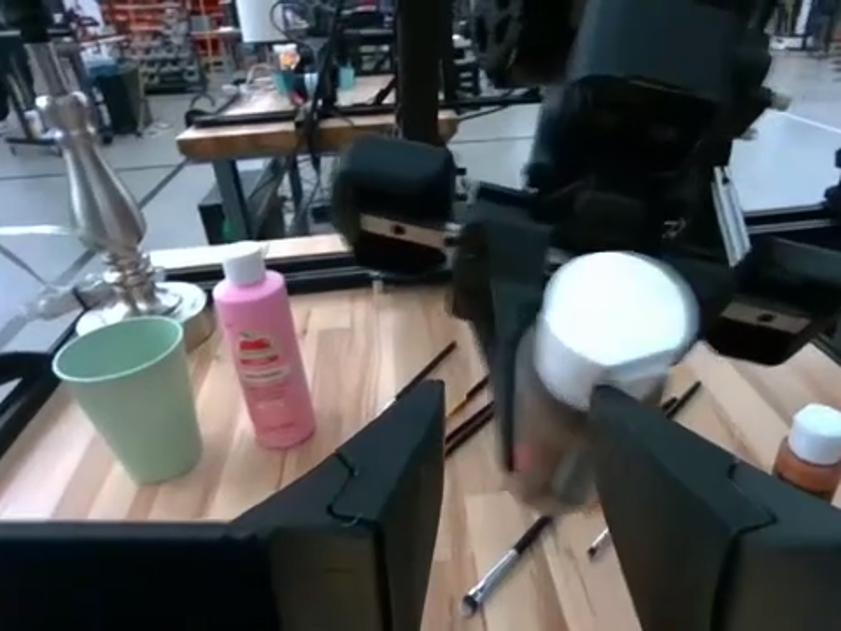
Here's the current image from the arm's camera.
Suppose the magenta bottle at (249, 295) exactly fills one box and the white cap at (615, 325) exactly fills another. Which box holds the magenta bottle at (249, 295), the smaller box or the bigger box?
the bigger box

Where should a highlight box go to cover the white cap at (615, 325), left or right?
right

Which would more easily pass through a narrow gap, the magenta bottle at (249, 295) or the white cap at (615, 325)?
the white cap

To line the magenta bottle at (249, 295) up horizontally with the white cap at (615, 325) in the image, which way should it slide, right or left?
right

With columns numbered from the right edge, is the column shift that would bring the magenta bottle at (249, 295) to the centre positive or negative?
negative

